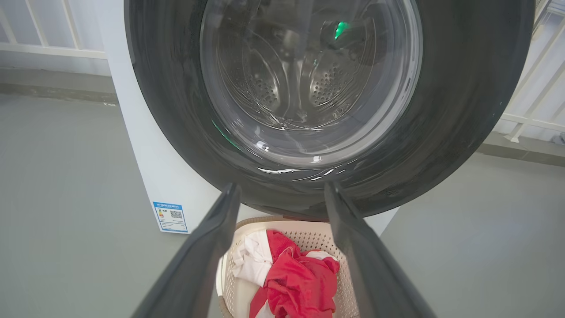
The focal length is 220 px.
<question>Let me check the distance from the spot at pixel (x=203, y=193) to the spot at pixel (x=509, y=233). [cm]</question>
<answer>102.5 cm</answer>
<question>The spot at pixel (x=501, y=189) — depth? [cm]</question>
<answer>91.2 cm</answer>
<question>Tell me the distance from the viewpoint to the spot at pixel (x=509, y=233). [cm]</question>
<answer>71.5 cm</answer>
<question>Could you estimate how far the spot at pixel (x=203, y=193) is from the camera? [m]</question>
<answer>0.490 m</answer>
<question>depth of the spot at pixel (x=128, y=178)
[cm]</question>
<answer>73.8 cm</answer>
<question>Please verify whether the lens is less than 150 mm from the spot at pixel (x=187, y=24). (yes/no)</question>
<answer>no</answer>
